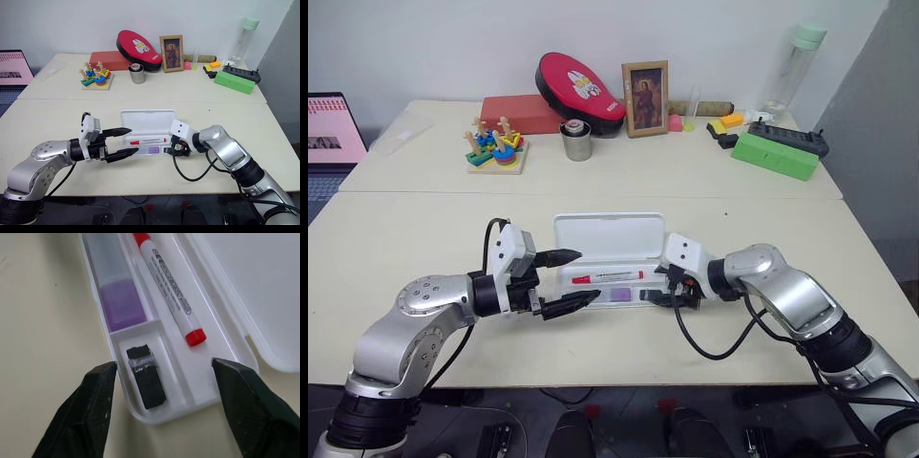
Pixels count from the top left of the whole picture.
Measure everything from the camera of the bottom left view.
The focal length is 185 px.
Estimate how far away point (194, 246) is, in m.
0.158
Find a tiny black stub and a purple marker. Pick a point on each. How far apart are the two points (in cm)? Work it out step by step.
Tiny black stub: at (146, 375), depth ≈ 11.3 cm
Purple marker: at (123, 303), depth ≈ 14.0 cm
Difference in the image plane ≈ 5.4 cm
Depth difference = 14.0 - 11.3 = 2.7 cm
Straight-line distance = √(difference in the image plane² + depth difference²) = √(5.4² + 2.7²) = 6.0 cm
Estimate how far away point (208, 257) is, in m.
0.151
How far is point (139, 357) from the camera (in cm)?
11.9
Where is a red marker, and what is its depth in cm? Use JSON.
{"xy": [167, 284], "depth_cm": 13.7}
